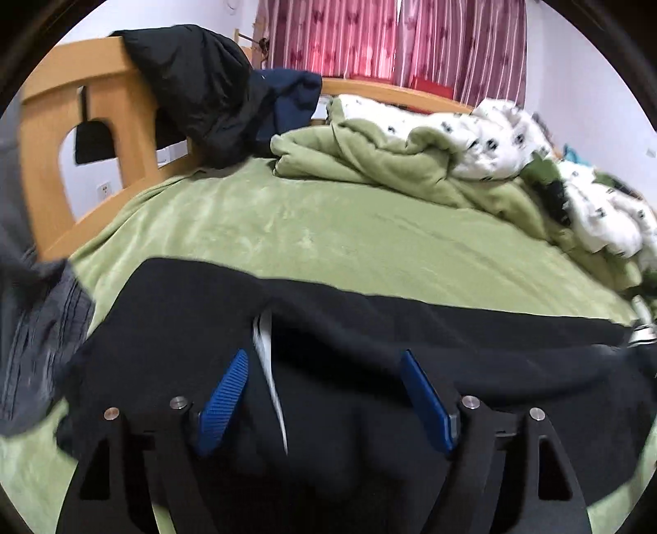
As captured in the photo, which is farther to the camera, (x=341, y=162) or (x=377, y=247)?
(x=341, y=162)

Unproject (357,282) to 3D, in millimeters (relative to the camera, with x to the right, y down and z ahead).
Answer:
(37, -3, 284)

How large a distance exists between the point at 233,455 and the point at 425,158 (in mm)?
568

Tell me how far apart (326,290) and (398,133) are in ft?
1.417

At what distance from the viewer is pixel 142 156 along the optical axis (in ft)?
1.234

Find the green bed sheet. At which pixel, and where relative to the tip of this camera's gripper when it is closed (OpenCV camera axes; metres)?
(308, 230), offset (-0.023, -0.114, 0.231)

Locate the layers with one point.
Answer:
[267, 362]

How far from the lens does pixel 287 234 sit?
352 mm

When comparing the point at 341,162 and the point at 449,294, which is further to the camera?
the point at 341,162

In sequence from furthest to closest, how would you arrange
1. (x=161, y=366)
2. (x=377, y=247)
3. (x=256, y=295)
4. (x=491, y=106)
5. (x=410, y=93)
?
1. (x=410, y=93)
2. (x=491, y=106)
3. (x=377, y=247)
4. (x=256, y=295)
5. (x=161, y=366)

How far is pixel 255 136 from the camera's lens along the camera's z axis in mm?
589

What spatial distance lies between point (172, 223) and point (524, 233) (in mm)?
731

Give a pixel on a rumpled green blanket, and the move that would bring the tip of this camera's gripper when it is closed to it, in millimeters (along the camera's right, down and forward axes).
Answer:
(390,164), offset (138, -285, 341)

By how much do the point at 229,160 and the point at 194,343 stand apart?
0.525 m

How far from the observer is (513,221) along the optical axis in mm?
460

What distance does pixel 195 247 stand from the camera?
31.4 cm

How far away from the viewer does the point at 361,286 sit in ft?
0.915

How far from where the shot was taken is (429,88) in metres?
1.360

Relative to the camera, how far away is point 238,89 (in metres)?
0.428

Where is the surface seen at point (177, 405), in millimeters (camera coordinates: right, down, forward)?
(-49, 40, 67)

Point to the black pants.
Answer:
(370, 341)
